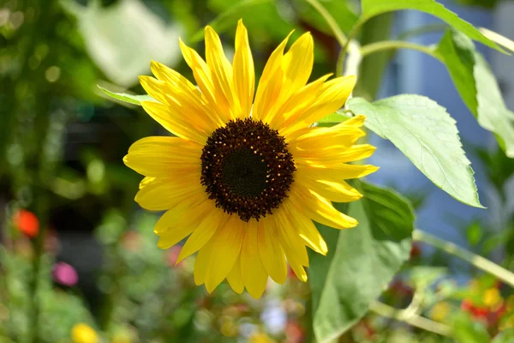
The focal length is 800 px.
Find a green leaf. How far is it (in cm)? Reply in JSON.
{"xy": [423, 141], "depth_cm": 36.3}
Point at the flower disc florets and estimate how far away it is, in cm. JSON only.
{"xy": [247, 168], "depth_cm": 45.6}
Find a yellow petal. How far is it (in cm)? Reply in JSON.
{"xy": [243, 71], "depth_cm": 39.4}
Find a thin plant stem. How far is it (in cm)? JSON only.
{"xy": [396, 46], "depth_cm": 46.5}
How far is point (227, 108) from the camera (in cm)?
41.3
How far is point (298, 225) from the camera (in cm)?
40.7
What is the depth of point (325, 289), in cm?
41.5
